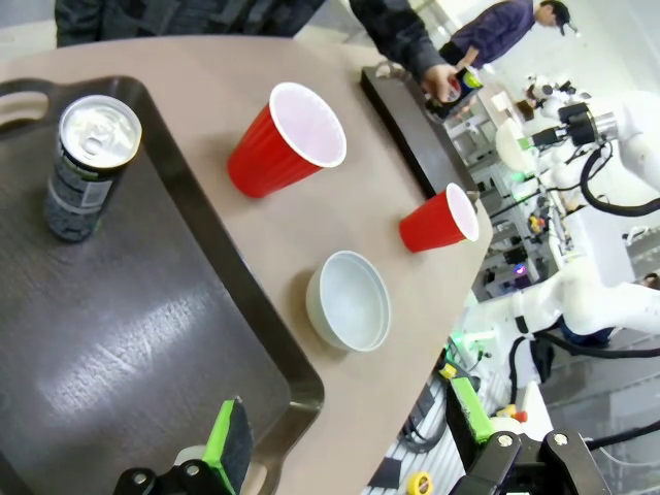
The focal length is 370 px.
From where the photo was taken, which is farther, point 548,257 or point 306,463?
point 548,257

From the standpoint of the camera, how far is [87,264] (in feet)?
0.812

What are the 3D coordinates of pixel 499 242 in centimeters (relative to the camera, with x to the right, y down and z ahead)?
(114.6, -7.0, 234.6)

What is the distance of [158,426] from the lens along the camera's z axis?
245 millimetres

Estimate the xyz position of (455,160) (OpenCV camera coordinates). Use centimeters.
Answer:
(33.7, -24.9, 94.4)

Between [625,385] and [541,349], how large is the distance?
4.372 feet

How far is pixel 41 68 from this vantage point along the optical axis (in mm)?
251

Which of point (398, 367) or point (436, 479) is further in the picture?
point (436, 479)

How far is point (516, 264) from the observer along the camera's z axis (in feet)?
7.501

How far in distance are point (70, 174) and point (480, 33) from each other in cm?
223.5

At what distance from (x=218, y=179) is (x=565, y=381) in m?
3.572

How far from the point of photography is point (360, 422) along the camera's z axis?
0.401 m

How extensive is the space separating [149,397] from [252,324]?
12.2 cm

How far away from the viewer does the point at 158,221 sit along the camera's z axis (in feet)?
1.011

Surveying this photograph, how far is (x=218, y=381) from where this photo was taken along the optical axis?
297 mm

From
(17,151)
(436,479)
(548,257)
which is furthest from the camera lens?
(548,257)

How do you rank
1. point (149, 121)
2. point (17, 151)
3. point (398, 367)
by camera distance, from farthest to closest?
point (398, 367)
point (149, 121)
point (17, 151)

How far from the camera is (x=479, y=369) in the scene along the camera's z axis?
911 millimetres

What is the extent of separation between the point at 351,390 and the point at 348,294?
11.6cm

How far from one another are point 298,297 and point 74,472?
28.3 centimetres

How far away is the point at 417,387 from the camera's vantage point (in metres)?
0.502

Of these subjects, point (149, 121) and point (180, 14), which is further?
point (180, 14)

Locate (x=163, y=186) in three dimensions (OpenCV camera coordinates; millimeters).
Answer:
(-155, -63, 322)
